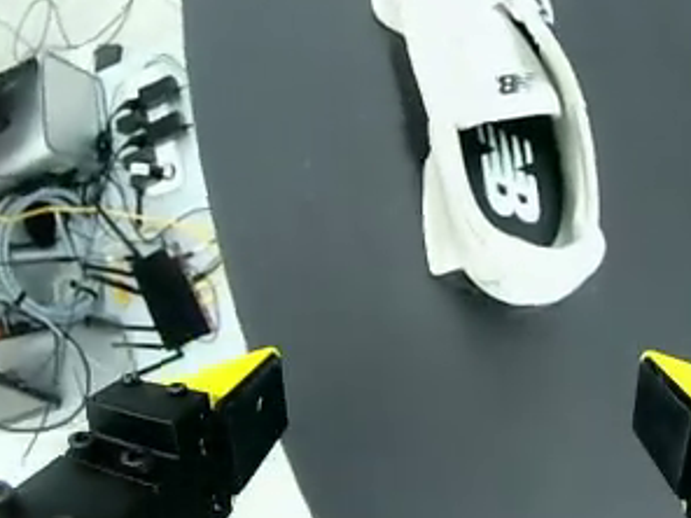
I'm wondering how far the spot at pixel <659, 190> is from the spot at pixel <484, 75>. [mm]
Around 166 mm, point to point.

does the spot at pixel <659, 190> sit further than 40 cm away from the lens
No

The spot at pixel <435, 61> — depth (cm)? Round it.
Around 22 cm.

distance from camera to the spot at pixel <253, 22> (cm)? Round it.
I'd say 31 cm.

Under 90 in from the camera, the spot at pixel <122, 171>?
Yes

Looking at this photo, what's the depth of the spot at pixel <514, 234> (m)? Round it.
About 0.26 m.

